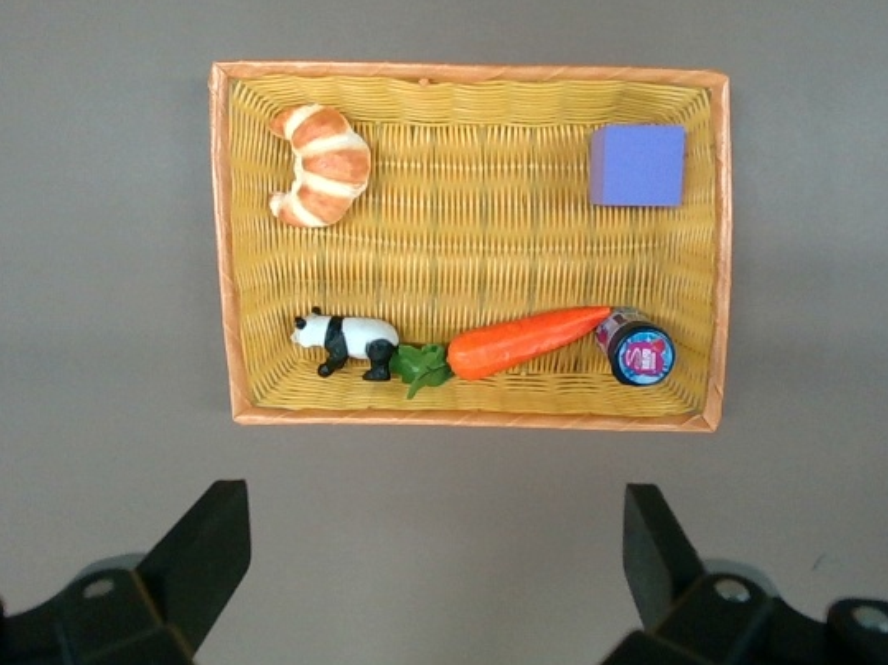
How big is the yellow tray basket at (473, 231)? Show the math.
Real size ≈ 39.5 cm
Opposite edges: (219, 242), (729, 249)
Size in the image = √((729 − 219)² + (249 − 242)²) = 510 px
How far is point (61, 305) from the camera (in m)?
0.560
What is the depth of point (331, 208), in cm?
50.8
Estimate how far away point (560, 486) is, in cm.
58.4
